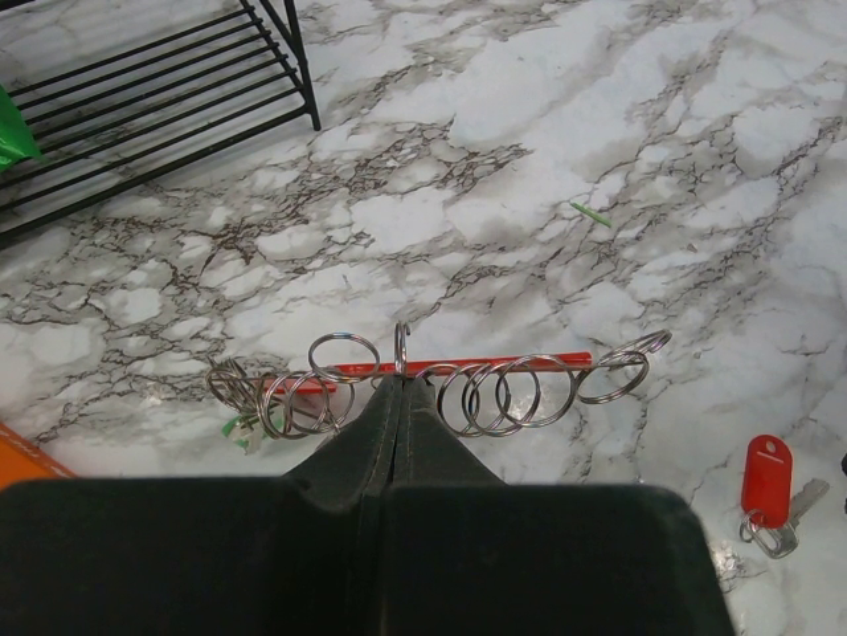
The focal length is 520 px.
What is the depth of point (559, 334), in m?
0.29
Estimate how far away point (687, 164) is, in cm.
34.1
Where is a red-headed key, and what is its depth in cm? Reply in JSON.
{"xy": [765, 493], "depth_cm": 26.3}
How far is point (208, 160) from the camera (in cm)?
32.8
